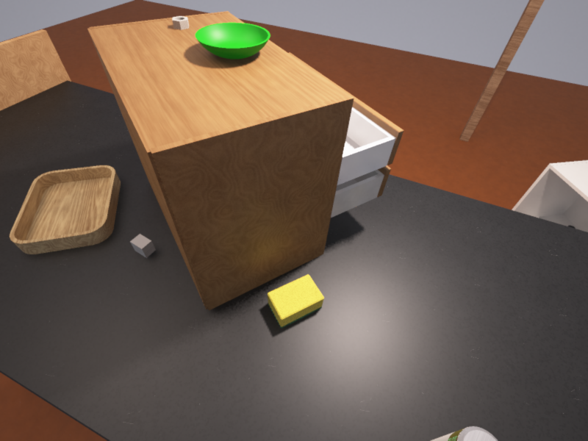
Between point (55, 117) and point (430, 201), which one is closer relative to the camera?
point (430, 201)

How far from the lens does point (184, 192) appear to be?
0.362 metres

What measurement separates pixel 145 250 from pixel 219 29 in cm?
43.1

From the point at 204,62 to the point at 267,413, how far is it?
21.01 inches

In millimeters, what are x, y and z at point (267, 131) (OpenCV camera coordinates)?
(-32, -106, 366)

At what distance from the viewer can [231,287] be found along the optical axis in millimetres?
556

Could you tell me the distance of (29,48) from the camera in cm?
100.3

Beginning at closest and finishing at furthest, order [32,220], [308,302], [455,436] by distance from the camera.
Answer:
1. [455,436]
2. [308,302]
3. [32,220]

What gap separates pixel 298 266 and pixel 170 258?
266mm

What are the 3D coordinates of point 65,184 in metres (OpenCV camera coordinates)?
(-0.572, -0.091, 0.771)

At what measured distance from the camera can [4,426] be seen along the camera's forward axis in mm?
1200

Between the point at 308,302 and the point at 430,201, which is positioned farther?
the point at 430,201

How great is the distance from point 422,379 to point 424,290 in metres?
0.171

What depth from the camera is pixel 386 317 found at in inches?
22.64

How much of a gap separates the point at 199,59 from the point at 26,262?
535mm

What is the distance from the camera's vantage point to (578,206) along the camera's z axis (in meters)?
1.239

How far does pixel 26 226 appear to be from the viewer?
66.5 centimetres

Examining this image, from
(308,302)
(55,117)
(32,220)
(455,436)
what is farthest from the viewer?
(55,117)

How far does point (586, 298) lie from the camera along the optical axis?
0.620 meters

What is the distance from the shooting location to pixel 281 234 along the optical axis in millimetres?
529

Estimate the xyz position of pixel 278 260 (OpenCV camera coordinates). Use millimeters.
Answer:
(-30, 75, 581)

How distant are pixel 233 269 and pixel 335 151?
256mm
